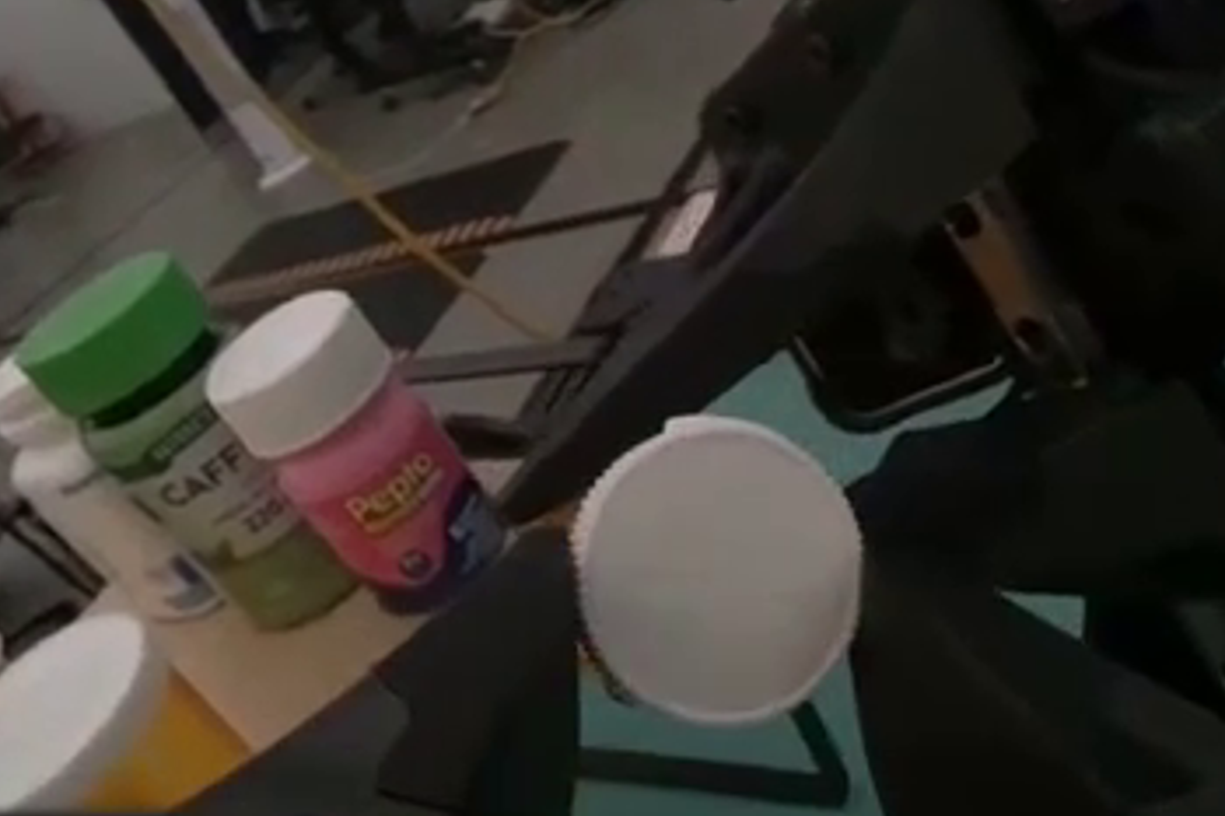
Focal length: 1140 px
Q1. Switching this landscape shot to portrait by rotating it 90 degrees to the right, is the white cap near [715, 534] above or below the small pink bottle near [316, 408]?
A1. Below

Q2. Of the small pink bottle near [316, 408] and the white cap near [715, 534], how many sit further left in the photo than the white cap near [715, 534]: one or none?
A2. One

